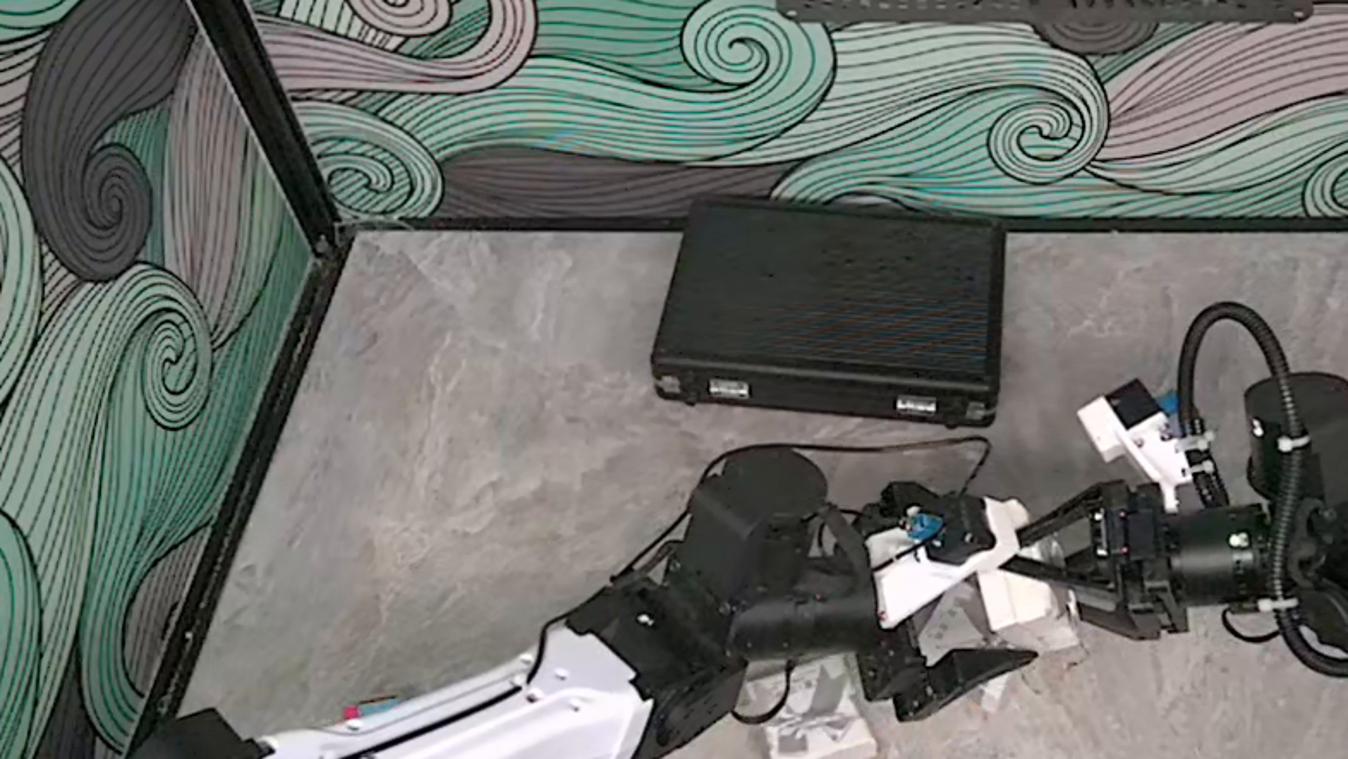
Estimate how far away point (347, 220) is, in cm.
127.1
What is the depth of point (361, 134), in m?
1.204
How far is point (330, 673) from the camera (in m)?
0.940
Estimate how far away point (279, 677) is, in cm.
93.6
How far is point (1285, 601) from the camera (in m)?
0.660
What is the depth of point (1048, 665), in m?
0.940
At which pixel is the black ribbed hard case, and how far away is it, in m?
(935, 284), 1.150 m
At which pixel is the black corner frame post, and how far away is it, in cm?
(311, 213), 123.7 cm
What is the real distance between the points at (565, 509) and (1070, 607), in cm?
46.3
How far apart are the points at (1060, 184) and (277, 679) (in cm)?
81.9
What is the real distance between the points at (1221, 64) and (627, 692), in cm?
82.3
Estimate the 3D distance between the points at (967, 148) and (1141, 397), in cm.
49.5
